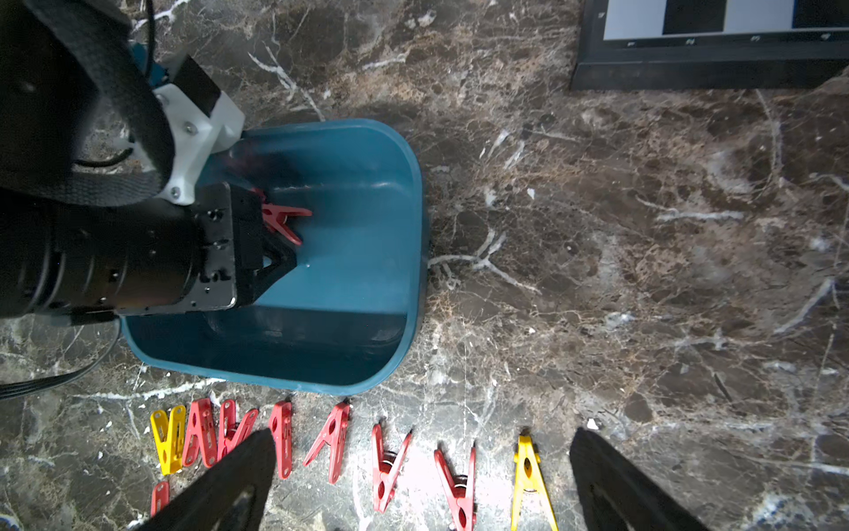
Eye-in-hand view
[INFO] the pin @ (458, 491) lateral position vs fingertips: Right by 1.0 inches.
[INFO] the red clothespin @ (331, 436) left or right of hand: Left.
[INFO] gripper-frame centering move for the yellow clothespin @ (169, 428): Left by 9.3 inches, then down by 6.2 inches.
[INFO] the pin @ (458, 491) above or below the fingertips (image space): Below.
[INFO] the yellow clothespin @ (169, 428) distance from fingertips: 12.2 inches.
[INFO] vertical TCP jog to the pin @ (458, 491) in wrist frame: Down by 5.5 inches.
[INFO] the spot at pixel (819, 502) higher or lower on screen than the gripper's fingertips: Lower.
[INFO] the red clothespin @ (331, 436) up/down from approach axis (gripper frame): Down by 4.9 inches.
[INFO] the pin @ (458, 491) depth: 8.5 inches.
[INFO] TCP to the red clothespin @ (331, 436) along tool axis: 3.7 inches.
